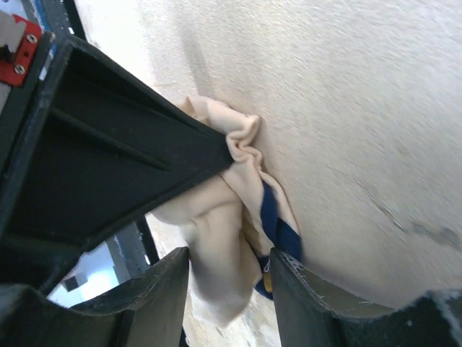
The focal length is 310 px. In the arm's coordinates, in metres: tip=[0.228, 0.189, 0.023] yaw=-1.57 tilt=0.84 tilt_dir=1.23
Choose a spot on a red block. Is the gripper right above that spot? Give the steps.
Red block: pixel (3, 71)
Going straight down, the gripper lands at: (228, 254)
Offset right in the picture ≈ -0.023 m
Offset up in the picture ≈ 0.086 m
Picture right, in the arm's axes = (cos(yaw), sin(yaw)) = (cos(-1.57), sin(-1.57)) = (0.001, -1.000)
Picture up, in the arm's axes = (-sin(yaw), cos(yaw)) = (1.000, 0.001)
Move = offset right · picture right + offset up · picture up = -0.023 · (0.001, -1.000) + 0.086 · (1.000, 0.001) = (0.086, 0.023) m
Goal = tip + move = (0.228, 0.189) + (0.086, 0.023) = (0.314, 0.212) m
Length of the move = √(0.086² + 0.023²) = 0.089 m
Lined up (within 0.02 m)? 0.089 ≥ 0.02, so no
